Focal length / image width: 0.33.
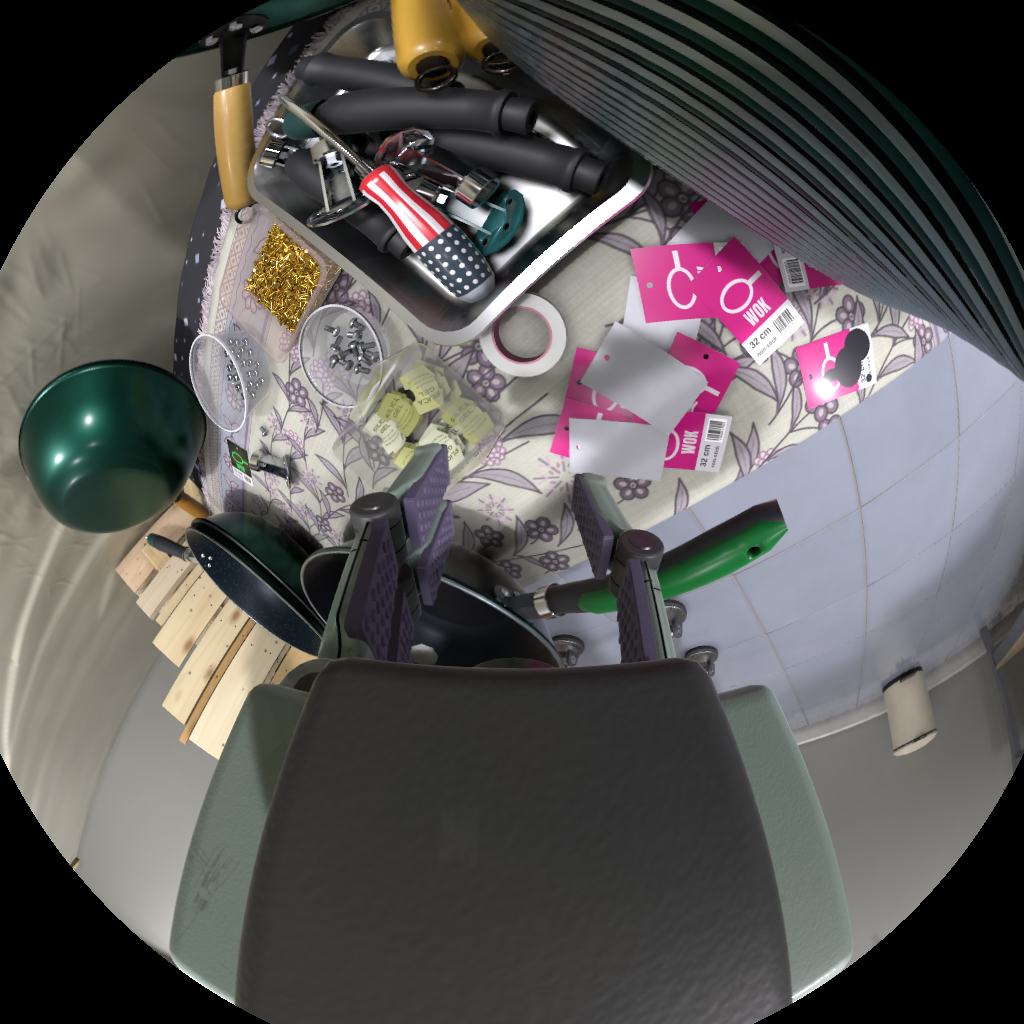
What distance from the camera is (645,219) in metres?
0.135

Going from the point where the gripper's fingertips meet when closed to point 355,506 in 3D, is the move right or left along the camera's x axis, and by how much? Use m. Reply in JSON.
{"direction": "left", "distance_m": 0.044}

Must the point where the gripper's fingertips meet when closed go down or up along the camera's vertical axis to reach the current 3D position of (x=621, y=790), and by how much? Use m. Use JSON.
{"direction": "down", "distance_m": 0.016}

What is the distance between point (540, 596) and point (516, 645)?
0.762ft

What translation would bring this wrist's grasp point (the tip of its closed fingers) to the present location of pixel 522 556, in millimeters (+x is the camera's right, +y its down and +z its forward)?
(11, 45, 211)

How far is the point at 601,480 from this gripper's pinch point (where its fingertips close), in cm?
3.9

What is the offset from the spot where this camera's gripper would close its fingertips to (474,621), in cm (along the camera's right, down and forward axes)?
(-5.2, 15.1, 32.1)

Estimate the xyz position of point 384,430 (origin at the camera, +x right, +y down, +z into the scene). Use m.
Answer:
(-0.108, -0.069, 0.270)

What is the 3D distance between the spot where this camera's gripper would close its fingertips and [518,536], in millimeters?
195

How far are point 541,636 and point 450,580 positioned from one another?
0.296 ft

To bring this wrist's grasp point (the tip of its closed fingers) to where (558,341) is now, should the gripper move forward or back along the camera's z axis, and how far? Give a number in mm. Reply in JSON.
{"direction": "forward", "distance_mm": 57}

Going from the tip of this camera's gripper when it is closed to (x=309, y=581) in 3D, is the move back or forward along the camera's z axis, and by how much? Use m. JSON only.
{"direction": "forward", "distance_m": 0.210}

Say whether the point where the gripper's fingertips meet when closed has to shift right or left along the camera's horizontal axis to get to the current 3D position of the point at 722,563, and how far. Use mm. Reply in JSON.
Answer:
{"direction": "right", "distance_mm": 101}

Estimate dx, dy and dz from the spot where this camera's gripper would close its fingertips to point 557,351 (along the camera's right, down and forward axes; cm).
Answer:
(2.8, -9.9, 6.2)

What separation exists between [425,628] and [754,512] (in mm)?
460

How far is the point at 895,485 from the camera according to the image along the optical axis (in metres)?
0.338

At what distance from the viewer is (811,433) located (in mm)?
182

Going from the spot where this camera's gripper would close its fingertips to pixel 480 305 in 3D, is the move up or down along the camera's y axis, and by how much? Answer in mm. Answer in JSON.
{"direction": "up", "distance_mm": 125}

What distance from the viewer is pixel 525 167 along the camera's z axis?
0.109 metres

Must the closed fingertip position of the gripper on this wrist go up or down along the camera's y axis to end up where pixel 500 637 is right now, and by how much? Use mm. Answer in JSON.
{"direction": "down", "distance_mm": 173}
